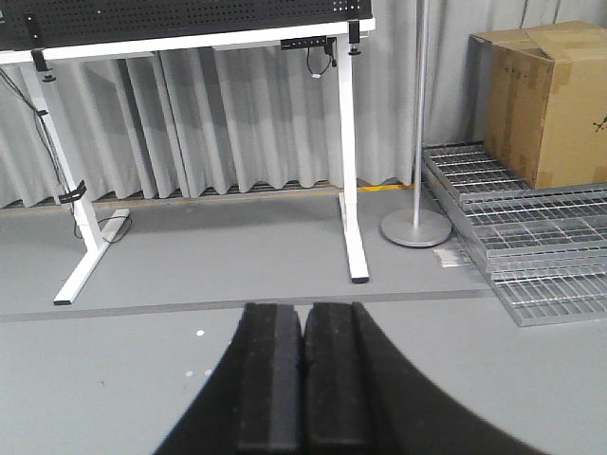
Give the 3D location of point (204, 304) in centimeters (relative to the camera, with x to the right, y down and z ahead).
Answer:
(-33.4, 31.4, 160.8)

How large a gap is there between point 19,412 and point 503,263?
1.483m

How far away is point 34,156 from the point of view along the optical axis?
2.290 meters

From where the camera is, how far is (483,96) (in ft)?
7.434

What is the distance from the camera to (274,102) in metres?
2.137

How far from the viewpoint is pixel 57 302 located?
1680 mm

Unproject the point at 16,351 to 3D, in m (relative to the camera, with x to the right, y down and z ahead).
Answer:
(-0.895, 0.434, 1.489)

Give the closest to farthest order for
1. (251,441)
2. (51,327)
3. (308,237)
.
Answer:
1. (251,441)
2. (51,327)
3. (308,237)

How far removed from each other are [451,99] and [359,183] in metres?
0.592

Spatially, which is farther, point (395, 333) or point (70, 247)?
point (70, 247)

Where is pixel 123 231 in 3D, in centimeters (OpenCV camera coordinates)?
(-80.0, 8.5, 211.9)

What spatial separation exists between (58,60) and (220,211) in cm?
101.9

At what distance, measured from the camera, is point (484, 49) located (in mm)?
2149

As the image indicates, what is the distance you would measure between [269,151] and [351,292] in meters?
0.904

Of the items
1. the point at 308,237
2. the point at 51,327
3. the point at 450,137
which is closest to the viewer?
the point at 51,327

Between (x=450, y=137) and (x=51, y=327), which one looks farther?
(x=450, y=137)

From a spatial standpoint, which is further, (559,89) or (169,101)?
(169,101)

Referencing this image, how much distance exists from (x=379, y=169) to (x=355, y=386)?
2227 millimetres

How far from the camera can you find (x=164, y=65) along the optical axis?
2.004 m

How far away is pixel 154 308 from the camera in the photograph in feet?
5.310

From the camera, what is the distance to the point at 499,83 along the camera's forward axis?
6.110 ft

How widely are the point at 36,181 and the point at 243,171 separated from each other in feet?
3.414

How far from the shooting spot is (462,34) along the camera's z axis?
210.9 centimetres
